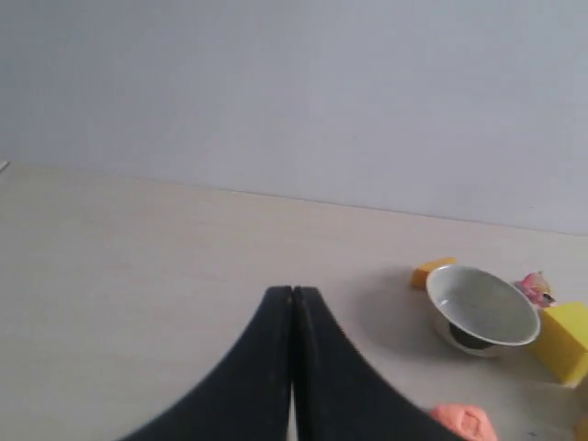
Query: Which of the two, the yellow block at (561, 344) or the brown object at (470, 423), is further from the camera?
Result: yellow block
